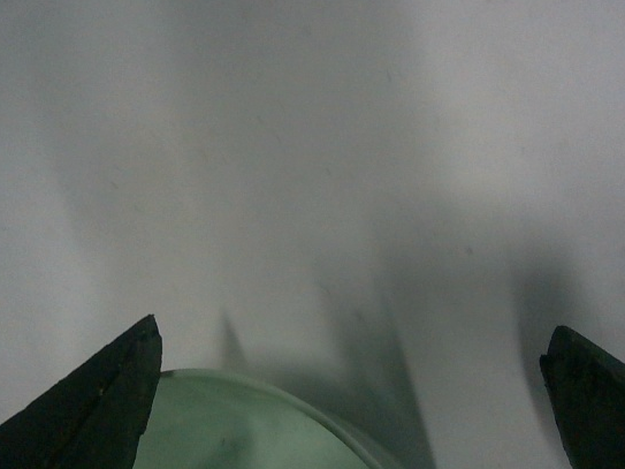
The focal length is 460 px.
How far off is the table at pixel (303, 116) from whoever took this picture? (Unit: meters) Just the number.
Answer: 0.139
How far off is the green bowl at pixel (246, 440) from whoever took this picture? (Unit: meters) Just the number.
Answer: 0.140
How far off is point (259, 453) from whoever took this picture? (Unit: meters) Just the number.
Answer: 0.139
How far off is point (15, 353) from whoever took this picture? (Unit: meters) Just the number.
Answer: 0.181
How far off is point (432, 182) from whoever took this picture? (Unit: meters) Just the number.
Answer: 0.121
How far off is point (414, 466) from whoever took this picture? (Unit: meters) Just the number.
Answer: 0.120
